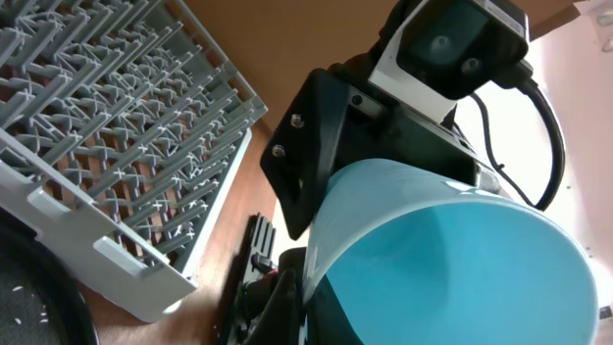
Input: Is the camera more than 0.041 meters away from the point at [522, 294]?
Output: Yes.
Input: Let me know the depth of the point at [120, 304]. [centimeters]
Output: 36.6
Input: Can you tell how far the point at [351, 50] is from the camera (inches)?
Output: 27.1
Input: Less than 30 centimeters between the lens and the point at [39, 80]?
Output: No.
